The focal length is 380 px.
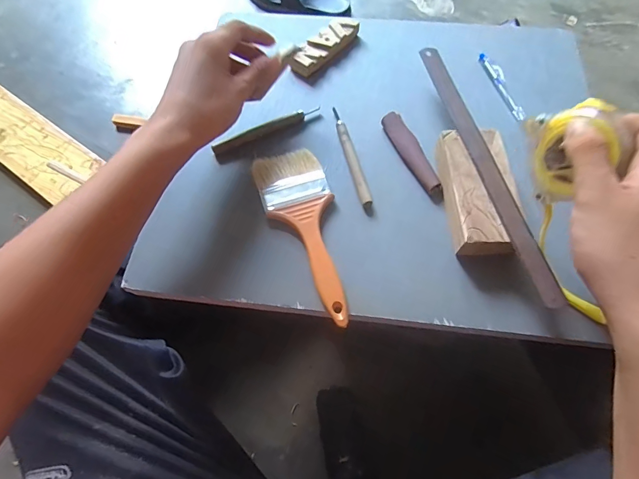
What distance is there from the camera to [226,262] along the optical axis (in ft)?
1.185

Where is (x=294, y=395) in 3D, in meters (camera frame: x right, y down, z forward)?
(-0.036, 0.220, 0.536)

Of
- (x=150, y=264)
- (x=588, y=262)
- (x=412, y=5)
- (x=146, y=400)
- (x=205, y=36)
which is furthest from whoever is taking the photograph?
(x=412, y=5)

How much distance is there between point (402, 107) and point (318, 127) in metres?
0.104

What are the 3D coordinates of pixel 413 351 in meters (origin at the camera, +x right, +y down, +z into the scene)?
(0.135, 0.160, 0.547)

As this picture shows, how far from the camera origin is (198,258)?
14.47 inches

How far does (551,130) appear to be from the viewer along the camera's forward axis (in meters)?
0.290

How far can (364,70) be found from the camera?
47.6 cm

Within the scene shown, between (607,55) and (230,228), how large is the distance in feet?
3.015

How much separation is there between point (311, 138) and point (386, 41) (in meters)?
0.190

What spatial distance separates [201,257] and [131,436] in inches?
7.80

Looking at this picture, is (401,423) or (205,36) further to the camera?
(401,423)

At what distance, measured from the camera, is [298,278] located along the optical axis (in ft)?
1.134

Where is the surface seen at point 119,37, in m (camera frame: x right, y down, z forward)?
(-0.482, -0.488, 0.920)

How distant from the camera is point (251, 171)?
39.6cm

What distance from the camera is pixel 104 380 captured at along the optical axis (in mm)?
392

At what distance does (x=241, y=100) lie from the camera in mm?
353

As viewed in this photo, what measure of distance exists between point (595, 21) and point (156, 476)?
121.6 cm

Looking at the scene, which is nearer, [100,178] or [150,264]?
[100,178]

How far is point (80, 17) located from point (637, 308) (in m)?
1.219

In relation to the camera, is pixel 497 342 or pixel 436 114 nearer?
pixel 436 114

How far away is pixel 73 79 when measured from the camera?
835mm

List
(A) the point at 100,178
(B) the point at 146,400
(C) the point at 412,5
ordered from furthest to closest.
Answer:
(C) the point at 412,5, (B) the point at 146,400, (A) the point at 100,178
